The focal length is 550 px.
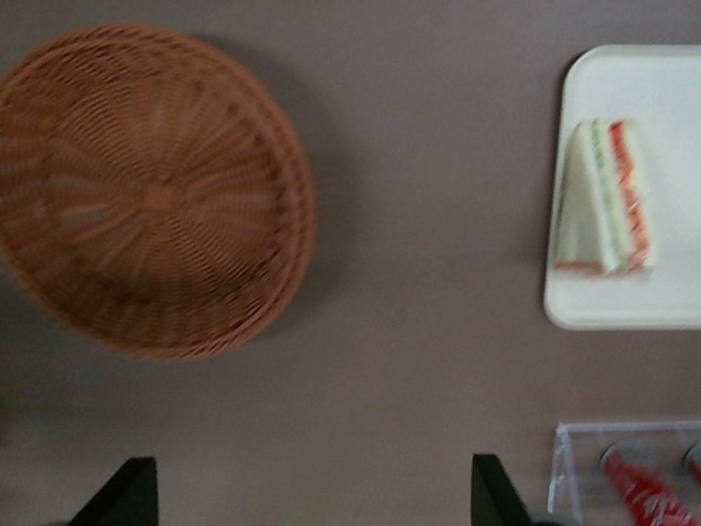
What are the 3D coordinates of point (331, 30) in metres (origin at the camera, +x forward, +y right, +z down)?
(0.469, -0.016, -0.202)

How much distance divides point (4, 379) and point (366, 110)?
48.6 cm

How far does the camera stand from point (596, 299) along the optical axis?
0.530 metres

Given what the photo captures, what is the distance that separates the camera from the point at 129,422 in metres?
0.626

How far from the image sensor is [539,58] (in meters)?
0.462

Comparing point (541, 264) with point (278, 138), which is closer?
point (278, 138)

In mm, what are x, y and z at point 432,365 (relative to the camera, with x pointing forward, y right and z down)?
(572, 87, 108)

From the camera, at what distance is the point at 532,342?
55.4 cm

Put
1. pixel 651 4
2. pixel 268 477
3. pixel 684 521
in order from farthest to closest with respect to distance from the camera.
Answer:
pixel 268 477 → pixel 684 521 → pixel 651 4

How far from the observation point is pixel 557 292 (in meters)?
0.530

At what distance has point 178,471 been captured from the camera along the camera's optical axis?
644 mm

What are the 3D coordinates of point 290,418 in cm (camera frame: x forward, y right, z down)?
(60.8, -6.4, 17.1)

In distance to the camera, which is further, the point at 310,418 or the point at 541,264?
the point at 310,418

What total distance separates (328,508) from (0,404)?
382 mm

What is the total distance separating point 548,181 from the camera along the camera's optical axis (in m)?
0.498

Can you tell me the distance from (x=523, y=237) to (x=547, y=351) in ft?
0.421

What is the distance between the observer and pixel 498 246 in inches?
20.58

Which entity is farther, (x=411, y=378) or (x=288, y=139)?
(x=411, y=378)

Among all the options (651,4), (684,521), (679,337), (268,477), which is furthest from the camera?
(268,477)

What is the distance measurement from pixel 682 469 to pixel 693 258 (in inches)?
9.88

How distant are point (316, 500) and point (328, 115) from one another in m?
0.436

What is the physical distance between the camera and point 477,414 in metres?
0.587

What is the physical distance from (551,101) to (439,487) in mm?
437
